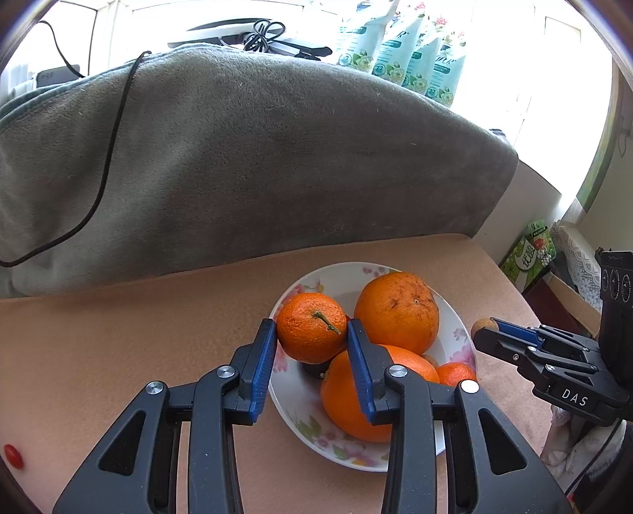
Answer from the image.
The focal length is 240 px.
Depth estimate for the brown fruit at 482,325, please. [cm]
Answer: ~14.8 cm
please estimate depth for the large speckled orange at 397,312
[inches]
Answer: ~6.2 in
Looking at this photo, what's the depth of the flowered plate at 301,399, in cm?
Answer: ~13.8 cm
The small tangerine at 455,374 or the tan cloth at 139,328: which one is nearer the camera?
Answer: the small tangerine
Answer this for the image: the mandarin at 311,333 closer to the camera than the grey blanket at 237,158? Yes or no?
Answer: yes
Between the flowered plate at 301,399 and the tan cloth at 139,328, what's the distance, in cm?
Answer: ~14.3 cm
